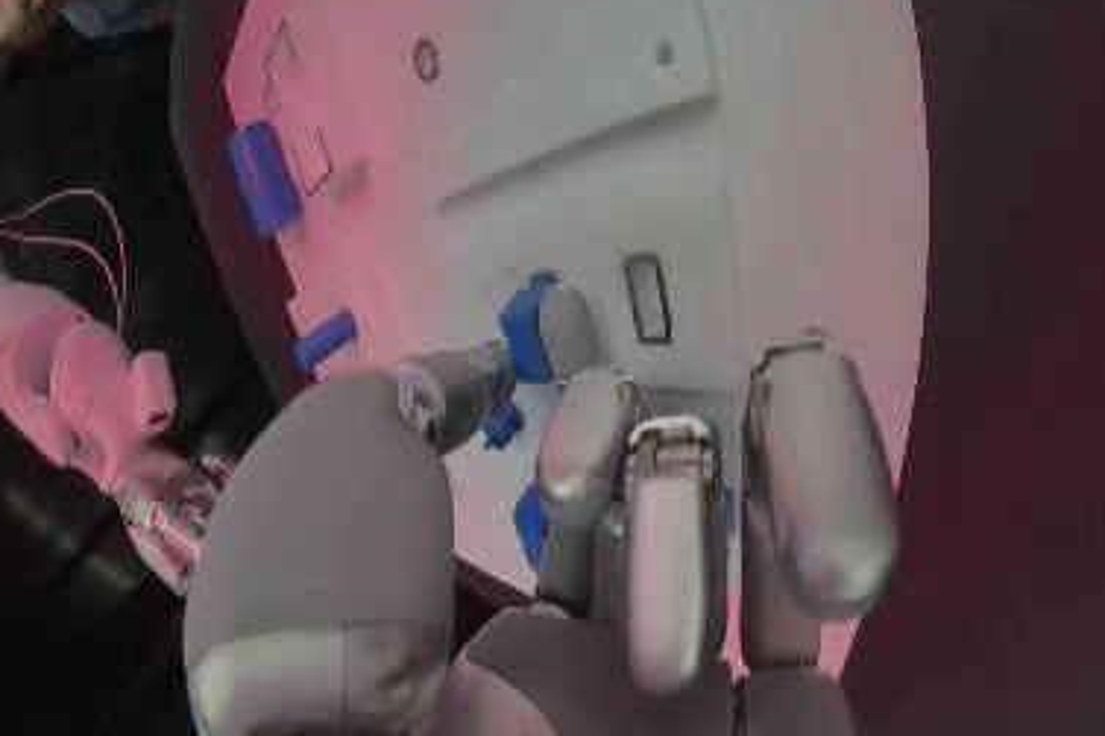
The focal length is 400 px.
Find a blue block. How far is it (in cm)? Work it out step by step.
Pixel: (259, 165)
Endpoints: (247, 127), (281, 227)
Apparent span = √((281 − 247)² + (227 − 127)²) = 106 px
Physical span ≈ 5.9 cm
Distance from the camera = focal length × physical span ÷ apparent span = 400 × 5.9 ÷ 106 = 22.3 cm
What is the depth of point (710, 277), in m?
0.102
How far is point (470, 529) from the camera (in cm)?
30.1
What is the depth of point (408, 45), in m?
0.125
